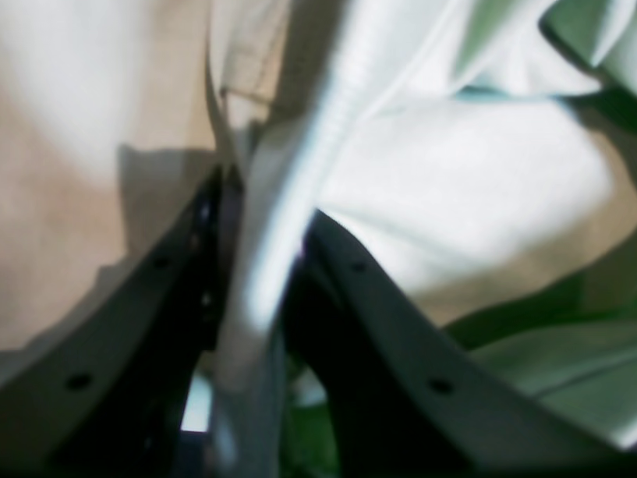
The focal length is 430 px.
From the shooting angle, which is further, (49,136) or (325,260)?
(49,136)

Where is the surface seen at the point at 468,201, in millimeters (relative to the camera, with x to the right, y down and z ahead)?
(46, -12, 141)

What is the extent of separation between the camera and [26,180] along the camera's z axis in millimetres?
125

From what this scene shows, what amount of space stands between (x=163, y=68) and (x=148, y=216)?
0.146ft

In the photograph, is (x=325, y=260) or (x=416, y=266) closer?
(x=325, y=260)

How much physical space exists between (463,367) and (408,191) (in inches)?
3.01

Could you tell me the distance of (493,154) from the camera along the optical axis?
0.139m

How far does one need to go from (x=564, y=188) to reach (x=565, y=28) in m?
0.048

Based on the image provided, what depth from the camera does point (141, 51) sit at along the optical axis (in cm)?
12.0

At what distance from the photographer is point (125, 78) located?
12.1 centimetres

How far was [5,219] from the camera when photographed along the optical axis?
12.7cm

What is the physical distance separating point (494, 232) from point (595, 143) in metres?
0.041

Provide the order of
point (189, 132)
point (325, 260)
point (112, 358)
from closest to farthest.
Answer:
point (112, 358) < point (325, 260) < point (189, 132)

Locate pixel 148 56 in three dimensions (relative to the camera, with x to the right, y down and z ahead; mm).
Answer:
(-50, -54, 120)

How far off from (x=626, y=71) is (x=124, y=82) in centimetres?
14.7

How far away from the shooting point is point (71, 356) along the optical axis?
58 millimetres

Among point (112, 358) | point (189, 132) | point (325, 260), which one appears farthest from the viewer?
point (189, 132)

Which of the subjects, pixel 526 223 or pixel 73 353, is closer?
pixel 73 353

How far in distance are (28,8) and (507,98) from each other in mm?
141

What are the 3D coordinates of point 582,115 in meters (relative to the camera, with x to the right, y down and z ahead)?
(0.080, -0.038, 0.143)

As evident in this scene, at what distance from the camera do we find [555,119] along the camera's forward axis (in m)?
0.141

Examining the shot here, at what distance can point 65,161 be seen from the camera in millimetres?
124

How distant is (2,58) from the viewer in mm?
111
